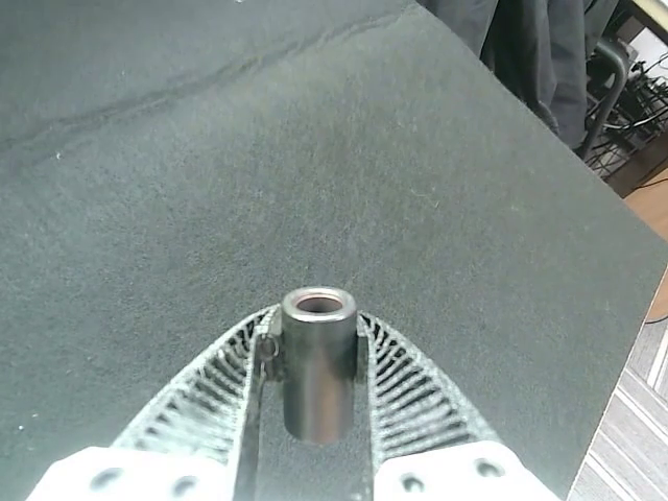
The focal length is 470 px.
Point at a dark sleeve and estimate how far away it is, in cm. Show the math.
Position in the image: (318, 365)
Endpoints: (306, 441), (311, 287)
Size in the image = sqrt((311 - 306)**2 + (441 - 287)**2) = 154 px
Actual size ~ 4.0 cm
Depth = focal length * actual size / size in the image = 470 * 4.0 / 154 = 12.2 cm
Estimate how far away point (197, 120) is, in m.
0.28
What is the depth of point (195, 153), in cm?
26.5
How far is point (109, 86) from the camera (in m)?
0.27
